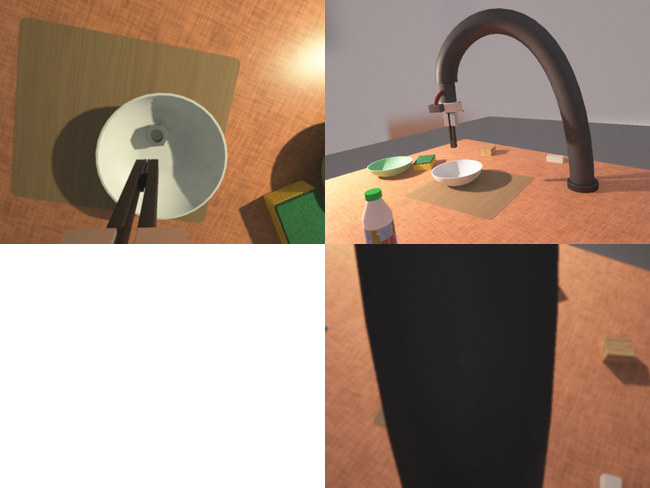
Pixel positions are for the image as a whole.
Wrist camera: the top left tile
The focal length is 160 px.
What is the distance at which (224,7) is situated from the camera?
0.241 m

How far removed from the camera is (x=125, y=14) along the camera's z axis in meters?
0.240

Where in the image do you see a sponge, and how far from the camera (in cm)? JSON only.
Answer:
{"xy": [298, 213], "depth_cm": 25.3}

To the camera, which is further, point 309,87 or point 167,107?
point 309,87

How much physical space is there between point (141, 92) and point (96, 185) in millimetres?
176

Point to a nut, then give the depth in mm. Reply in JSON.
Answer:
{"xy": [159, 141], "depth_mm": 249}

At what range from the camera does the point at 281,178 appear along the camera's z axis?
28.1 centimetres

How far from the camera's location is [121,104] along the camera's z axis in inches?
10.13

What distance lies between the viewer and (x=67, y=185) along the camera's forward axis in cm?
27.5

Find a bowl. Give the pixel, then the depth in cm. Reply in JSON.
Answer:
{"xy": [179, 158], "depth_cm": 26.7}

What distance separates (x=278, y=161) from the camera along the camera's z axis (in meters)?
0.276

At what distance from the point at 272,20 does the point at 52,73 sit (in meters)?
0.347

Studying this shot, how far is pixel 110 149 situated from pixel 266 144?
25.5 centimetres

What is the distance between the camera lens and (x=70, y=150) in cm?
26.6

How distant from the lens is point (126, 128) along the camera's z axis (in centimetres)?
24.7

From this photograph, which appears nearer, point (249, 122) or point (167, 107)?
point (167, 107)

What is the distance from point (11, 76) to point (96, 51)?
139 millimetres

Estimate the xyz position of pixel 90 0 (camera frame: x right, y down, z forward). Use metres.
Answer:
(-0.106, -0.178, 0.237)

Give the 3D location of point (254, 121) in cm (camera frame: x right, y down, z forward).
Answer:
(15.1, -0.1, 26.6)
